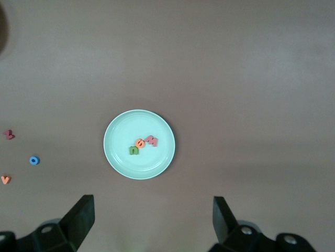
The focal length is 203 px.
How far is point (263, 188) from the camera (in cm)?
59.7
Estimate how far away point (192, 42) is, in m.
0.536
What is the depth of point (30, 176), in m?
0.616
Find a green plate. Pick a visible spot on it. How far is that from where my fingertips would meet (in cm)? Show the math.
Where the fingertips would meet: at (155, 201), depth ≈ 16.4 cm
Green plate: at (117, 162), depth ≈ 58.7 cm
Ahead = object depth − fingertip depth = 58.7 − 16.4 = 42.3 cm
Right of the fingertips ≈ -13.6 cm
Down from the fingertips ≈ 4.5 cm
Distance = √(ahead² + right² + down²) = √(42.3² + (-13.6)² + 4.5²) = 44.7 cm
